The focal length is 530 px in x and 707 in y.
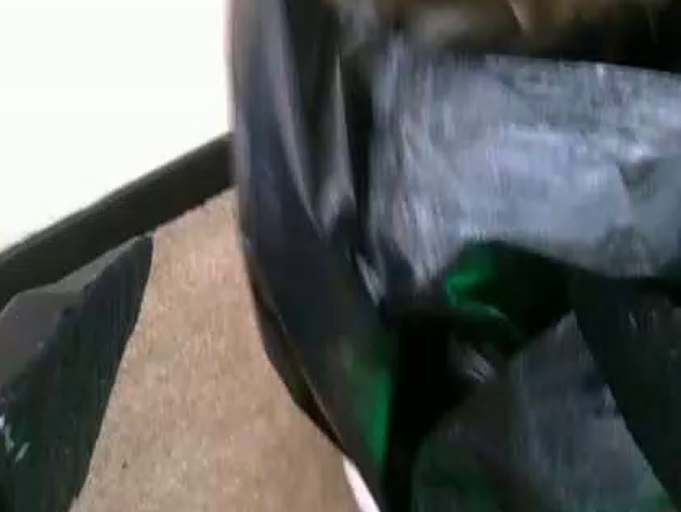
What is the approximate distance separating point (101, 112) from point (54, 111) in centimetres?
4.3

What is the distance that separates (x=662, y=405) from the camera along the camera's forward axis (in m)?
0.098

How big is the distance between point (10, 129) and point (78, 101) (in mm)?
62

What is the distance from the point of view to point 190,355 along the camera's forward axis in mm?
476

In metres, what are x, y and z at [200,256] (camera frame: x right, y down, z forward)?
(-0.146, 0.000, 0.550)

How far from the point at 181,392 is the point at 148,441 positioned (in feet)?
0.136

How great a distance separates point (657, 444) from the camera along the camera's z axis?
9.9cm

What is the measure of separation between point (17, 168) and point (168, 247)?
154mm

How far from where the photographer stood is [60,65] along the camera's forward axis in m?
0.468

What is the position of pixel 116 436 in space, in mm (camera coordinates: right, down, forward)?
(-187, 113, 432)

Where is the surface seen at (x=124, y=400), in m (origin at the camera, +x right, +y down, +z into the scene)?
(-0.188, 0.095, 0.451)

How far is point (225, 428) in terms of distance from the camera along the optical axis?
430 millimetres

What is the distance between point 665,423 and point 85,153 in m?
0.528

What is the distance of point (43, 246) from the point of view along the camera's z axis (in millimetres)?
520

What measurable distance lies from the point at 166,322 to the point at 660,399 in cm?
46.2

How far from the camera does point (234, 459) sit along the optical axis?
0.412 metres

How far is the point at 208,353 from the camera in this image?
1.557 ft

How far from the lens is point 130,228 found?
1.837ft
